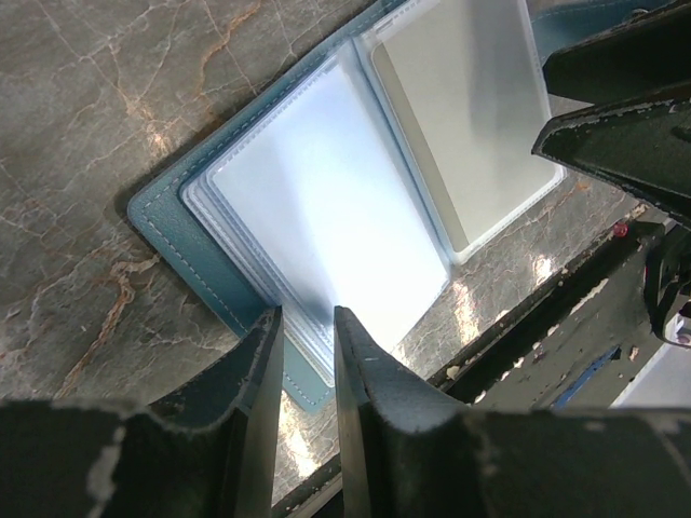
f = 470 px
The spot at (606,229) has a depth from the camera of 11.4 in.
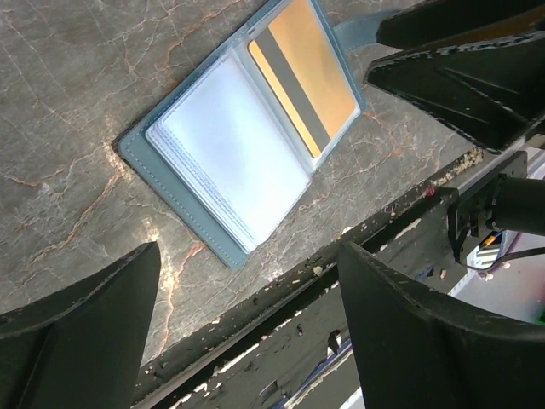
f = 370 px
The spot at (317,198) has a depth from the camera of 10.5 in.
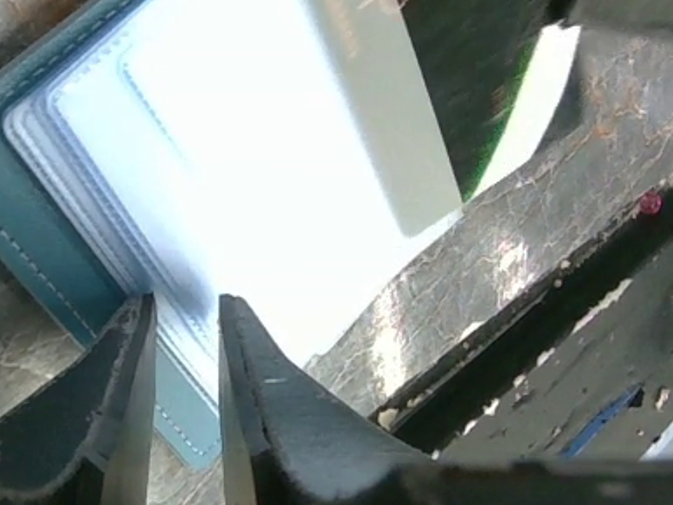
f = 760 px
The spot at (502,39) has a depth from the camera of 6.8 in.
